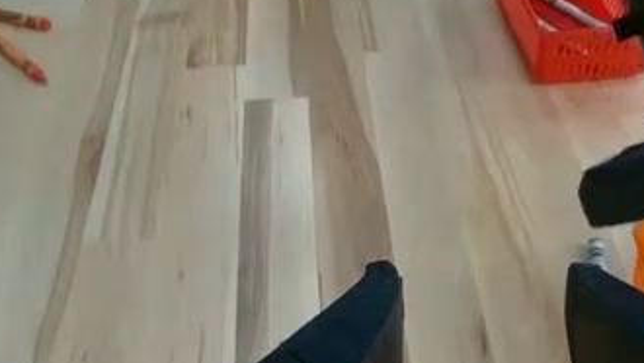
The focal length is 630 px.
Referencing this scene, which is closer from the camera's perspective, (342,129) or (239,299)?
(239,299)

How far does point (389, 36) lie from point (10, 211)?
288 mm

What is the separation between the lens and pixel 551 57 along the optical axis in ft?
1.436

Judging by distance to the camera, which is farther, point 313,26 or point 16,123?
point 313,26

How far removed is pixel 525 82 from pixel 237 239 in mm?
242

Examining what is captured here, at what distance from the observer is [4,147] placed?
1.464 ft

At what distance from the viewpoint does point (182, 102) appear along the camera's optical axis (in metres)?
0.465

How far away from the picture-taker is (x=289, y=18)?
1.733 ft

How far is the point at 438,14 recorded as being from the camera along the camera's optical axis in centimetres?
52.3

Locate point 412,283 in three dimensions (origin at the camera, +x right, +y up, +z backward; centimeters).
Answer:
(5.2, -5.8, -35.4)

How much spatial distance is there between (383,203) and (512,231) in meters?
0.081

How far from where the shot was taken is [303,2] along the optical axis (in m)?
0.542

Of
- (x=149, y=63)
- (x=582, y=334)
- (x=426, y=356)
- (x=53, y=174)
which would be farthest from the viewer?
(x=149, y=63)

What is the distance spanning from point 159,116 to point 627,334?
1.362ft

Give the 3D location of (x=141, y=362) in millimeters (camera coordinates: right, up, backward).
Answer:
(-88, -91, -337)

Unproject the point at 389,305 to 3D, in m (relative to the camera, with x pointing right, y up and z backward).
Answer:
(0.009, -0.017, -0.085)

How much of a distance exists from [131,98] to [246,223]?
144 mm

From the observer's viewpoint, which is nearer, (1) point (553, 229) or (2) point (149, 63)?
(1) point (553, 229)

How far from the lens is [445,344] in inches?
12.92

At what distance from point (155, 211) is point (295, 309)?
11.2 centimetres

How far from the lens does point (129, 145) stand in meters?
0.440

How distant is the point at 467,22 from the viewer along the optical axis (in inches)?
20.28

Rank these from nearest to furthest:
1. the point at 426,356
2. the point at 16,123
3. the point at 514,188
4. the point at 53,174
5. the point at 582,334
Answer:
the point at 582,334, the point at 426,356, the point at 514,188, the point at 53,174, the point at 16,123
